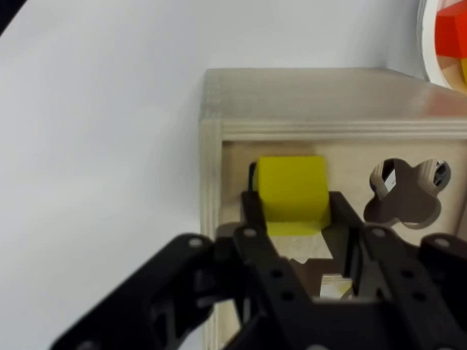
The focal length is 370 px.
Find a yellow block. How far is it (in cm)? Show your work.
Position in the image: (292, 185)
Endpoints: (290, 156), (292, 236)
Size in pixels = sqrt((292 - 290)^2 + (236 - 156)^2) = 80 px
Actual size ≈ 3.5 cm
Distance = focal length * actual size / size in pixels = 370 * 3.5 / 80 = 16.2 cm
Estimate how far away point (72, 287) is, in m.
0.360
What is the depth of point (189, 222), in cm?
33.3
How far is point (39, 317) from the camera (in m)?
0.375
